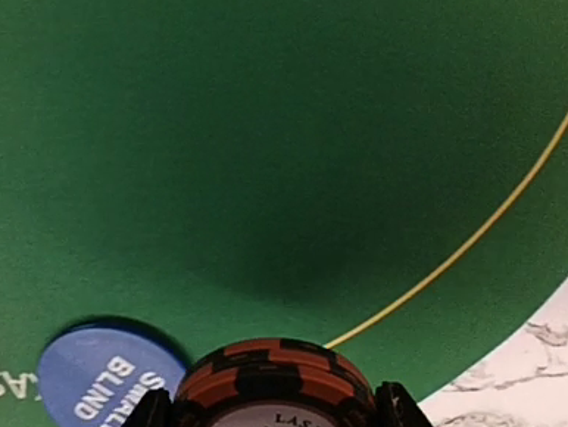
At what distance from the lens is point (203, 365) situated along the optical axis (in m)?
0.087

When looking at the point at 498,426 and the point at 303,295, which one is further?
the point at 498,426

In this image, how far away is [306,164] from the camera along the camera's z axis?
12.4cm

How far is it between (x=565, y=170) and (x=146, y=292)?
0.401ft

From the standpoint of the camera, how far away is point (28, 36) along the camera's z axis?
10.9cm

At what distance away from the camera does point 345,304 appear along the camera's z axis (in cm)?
13.7

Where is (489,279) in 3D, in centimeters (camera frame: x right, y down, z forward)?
(5.9, 2.0, 13.9)

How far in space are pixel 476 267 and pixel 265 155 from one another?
0.068m

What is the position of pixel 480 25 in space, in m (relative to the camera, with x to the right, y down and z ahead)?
(0.051, -0.047, 0.117)

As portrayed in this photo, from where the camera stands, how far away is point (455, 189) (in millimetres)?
130

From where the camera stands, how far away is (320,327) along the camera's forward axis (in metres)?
0.138

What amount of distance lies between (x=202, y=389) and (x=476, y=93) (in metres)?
0.096

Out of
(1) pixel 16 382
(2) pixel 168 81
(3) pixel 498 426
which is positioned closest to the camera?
(2) pixel 168 81

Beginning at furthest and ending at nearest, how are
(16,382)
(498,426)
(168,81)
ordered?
(498,426) > (16,382) > (168,81)

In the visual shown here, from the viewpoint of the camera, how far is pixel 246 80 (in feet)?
0.385

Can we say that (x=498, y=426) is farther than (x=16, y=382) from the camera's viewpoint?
Yes

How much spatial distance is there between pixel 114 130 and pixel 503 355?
0.135 metres

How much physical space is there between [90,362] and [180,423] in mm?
60

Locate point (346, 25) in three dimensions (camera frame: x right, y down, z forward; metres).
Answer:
(0.015, -0.045, 0.115)

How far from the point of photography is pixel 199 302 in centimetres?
13.3

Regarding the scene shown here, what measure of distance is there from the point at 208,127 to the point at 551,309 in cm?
12.0

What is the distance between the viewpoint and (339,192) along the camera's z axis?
0.417 feet
